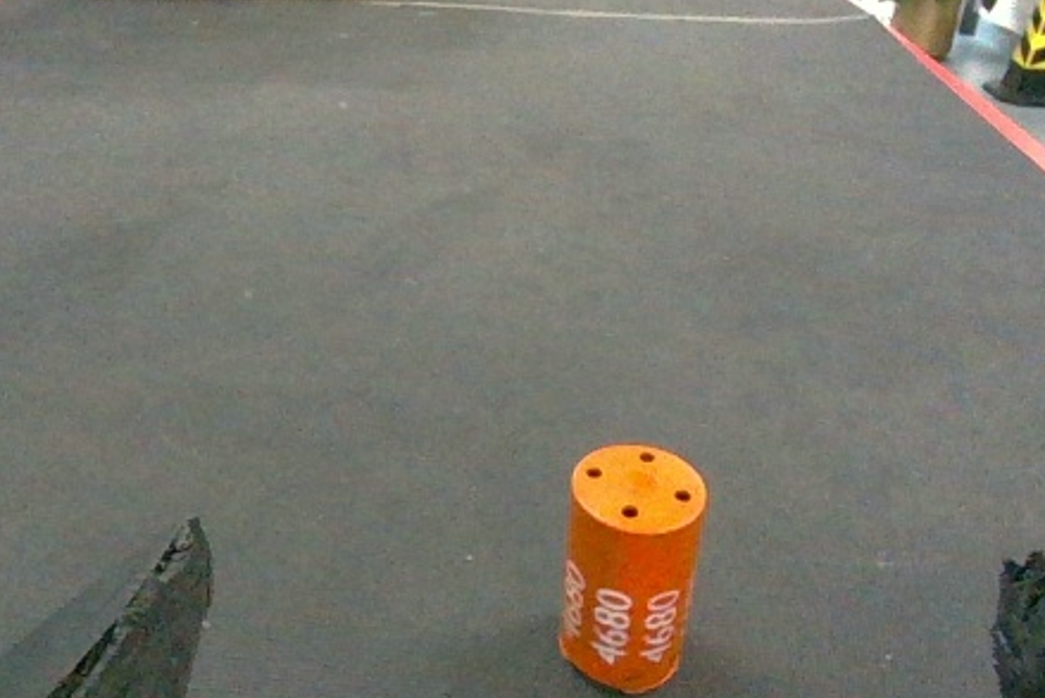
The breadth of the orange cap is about 0.04 m.
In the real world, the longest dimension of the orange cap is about 0.09 m.
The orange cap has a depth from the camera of 0.31 m.
